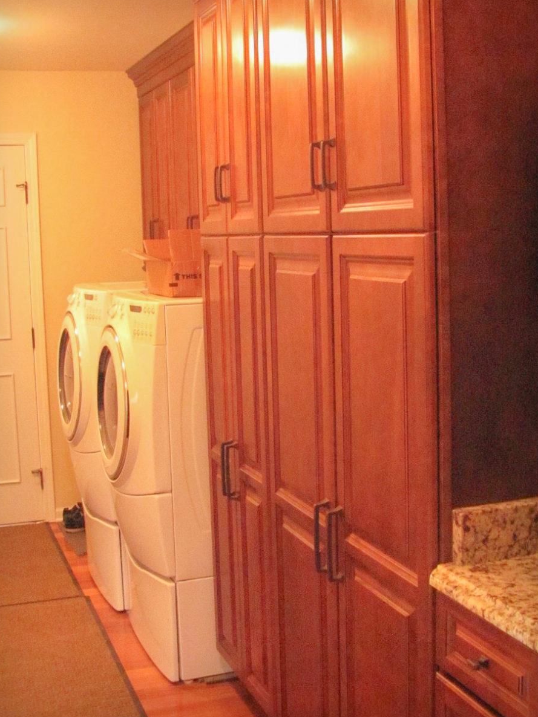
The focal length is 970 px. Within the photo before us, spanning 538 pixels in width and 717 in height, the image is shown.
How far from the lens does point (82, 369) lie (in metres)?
4.05

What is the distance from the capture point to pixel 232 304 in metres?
2.84

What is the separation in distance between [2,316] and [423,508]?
3792mm

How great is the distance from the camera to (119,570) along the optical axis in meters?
3.99

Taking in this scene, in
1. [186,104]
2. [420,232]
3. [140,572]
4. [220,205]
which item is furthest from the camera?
[186,104]

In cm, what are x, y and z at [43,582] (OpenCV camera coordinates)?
(-102, 102, 439)

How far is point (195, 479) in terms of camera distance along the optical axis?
10.7 feet

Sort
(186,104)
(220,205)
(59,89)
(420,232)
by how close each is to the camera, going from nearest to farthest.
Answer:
(420,232) → (220,205) → (186,104) → (59,89)

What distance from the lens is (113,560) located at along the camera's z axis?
13.2ft

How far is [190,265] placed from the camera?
3356 millimetres

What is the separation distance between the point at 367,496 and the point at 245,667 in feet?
3.76

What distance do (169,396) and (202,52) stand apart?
1097 mm

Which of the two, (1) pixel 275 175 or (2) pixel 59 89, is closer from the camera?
(1) pixel 275 175

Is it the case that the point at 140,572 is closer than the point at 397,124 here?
No

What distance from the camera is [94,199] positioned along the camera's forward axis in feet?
17.2

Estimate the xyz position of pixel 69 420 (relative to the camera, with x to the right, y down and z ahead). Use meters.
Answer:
(-0.89, 0.28, 4.32)

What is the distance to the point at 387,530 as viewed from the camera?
2014 mm

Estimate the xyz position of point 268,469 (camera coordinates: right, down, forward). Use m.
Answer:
(0.00, 0.30, 2.64)

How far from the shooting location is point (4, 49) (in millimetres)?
4497

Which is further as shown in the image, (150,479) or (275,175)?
(150,479)

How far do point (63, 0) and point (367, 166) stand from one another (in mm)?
2077

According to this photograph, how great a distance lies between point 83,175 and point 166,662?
284 cm

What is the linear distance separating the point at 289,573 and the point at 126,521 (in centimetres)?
107
